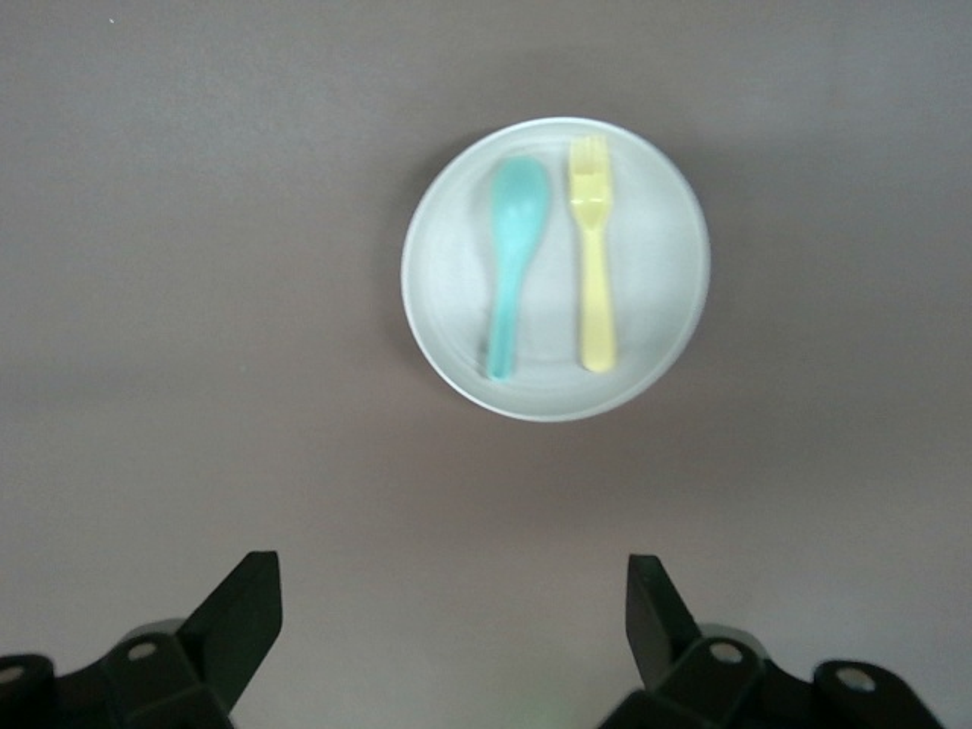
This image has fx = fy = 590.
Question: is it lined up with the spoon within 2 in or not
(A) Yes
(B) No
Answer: B

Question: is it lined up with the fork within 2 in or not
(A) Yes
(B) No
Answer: B

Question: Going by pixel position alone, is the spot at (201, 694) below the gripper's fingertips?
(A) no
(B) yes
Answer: B

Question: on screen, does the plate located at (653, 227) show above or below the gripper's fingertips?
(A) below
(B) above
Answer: B

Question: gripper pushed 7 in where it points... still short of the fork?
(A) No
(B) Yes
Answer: B

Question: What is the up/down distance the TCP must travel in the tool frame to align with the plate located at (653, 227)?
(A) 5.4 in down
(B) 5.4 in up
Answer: B

